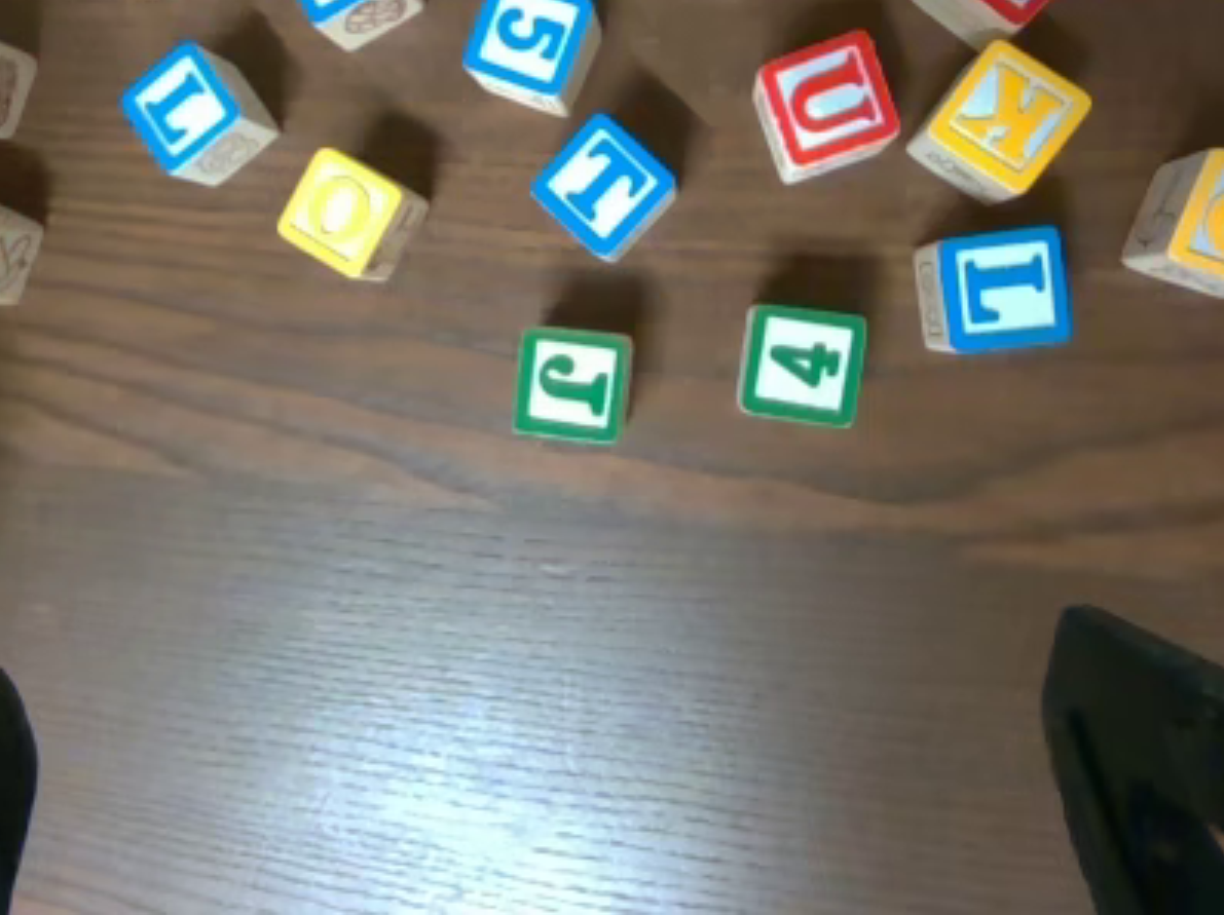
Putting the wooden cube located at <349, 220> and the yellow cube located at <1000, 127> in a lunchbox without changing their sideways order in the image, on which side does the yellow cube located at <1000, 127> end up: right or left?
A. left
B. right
B
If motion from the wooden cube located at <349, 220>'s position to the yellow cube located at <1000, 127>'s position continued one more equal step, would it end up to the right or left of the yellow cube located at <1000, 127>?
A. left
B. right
B
